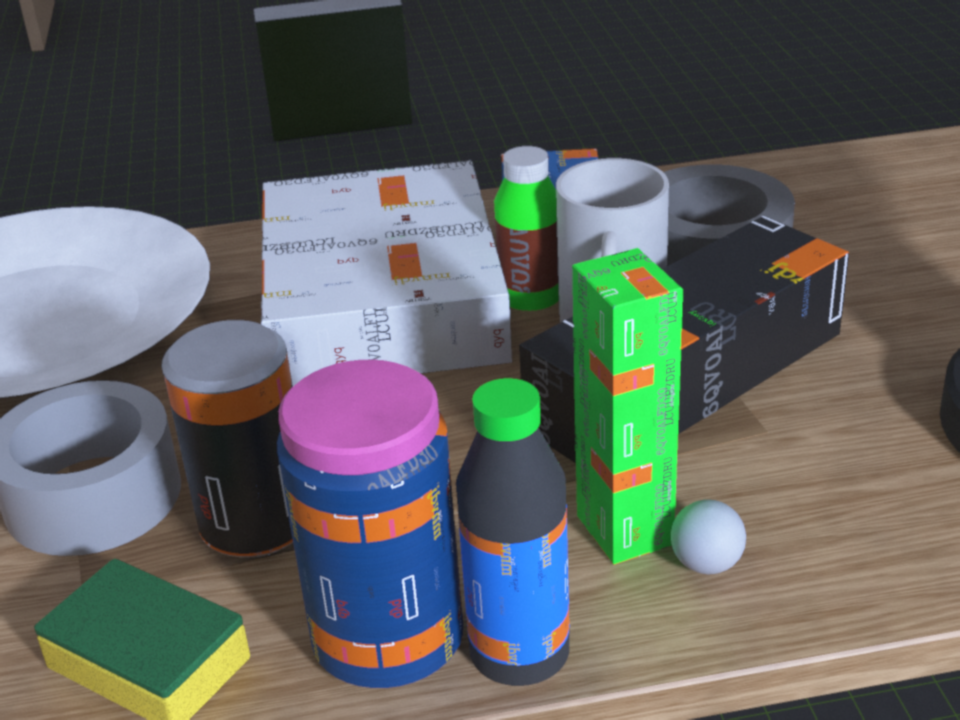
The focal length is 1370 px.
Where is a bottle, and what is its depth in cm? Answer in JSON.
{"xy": [528, 230], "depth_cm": 93.4}
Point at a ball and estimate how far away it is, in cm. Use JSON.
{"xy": [708, 536], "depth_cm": 71.9}
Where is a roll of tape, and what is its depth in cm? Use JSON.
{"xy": [95, 494], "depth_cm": 76.3}
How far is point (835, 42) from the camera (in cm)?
361.6
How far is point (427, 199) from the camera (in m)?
1.001
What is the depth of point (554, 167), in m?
1.086
